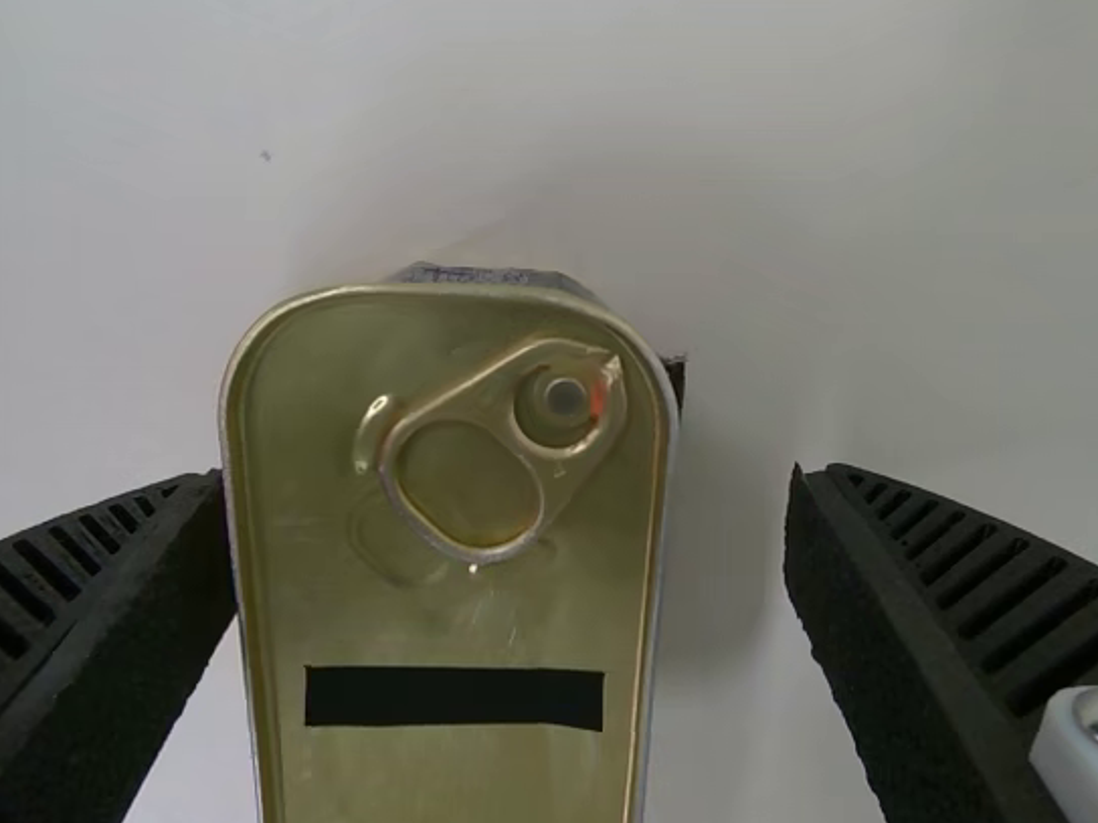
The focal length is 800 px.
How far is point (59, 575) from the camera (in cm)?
8.7
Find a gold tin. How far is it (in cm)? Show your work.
Pixel: (445, 439)
Endpoints: (239, 595), (656, 595)
Size in pixels = 656 - 239 = 417 px
Physical size ≈ 5.6 cm
Depth = focal length · physical size / size in pixels = 800 · 5.6 / 417 = 10.7 cm
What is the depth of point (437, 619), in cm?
10.9
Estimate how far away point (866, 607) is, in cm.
8.7
